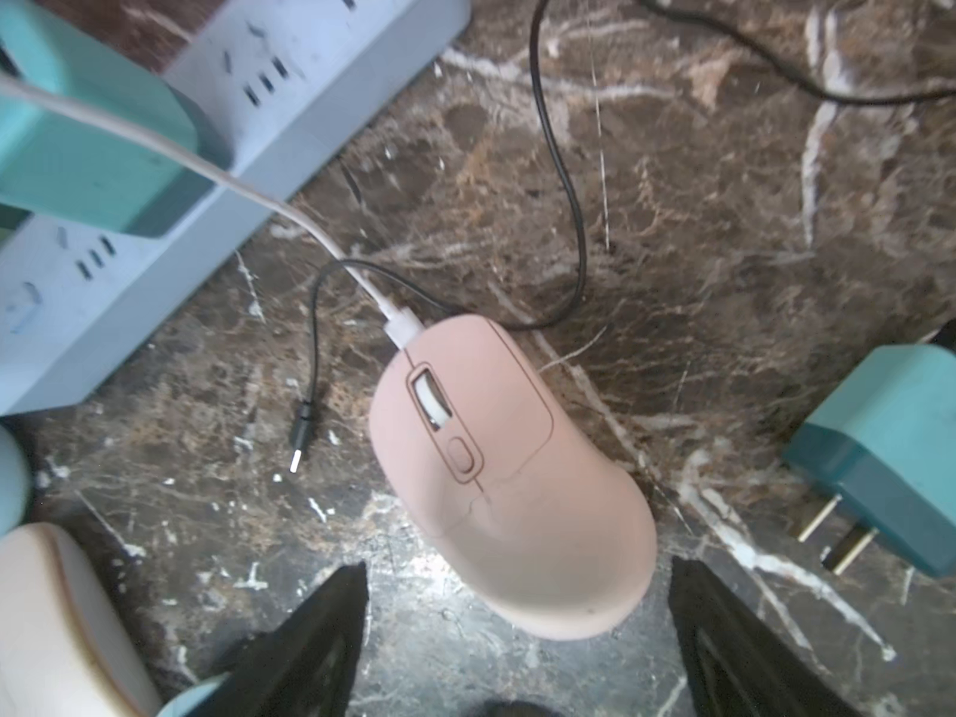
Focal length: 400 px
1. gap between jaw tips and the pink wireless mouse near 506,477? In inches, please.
1.0
